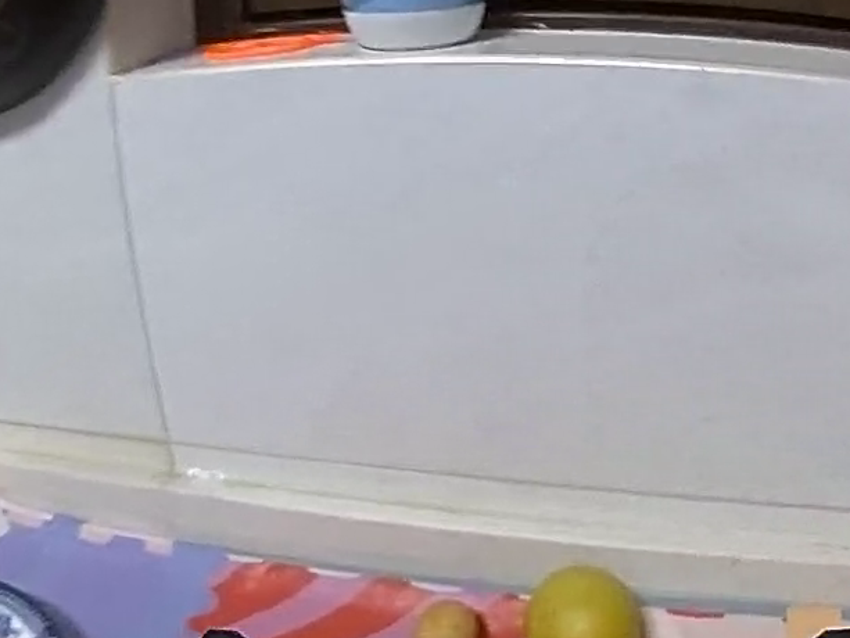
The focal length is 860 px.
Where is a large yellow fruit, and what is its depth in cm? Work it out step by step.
Location: (583, 616)
Edge pixels: (526, 626), (642, 626)
Size in pixels = 642 - 526 = 116 px
Real size ≈ 4.7 cm
Distance = focal length * real size / size in pixels = 860 * 4.7 / 116 = 34.8 cm
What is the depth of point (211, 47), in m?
0.362
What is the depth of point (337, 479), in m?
0.400
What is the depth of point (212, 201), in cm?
34.5
